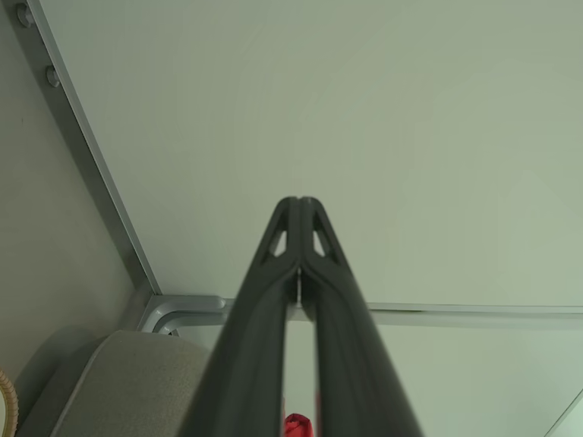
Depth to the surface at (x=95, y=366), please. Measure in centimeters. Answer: 64.0 centimeters.
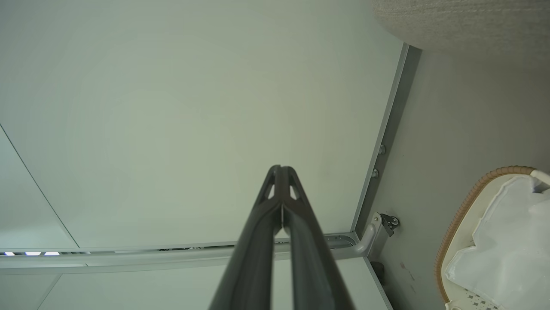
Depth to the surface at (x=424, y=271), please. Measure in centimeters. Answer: 61.4 centimeters.
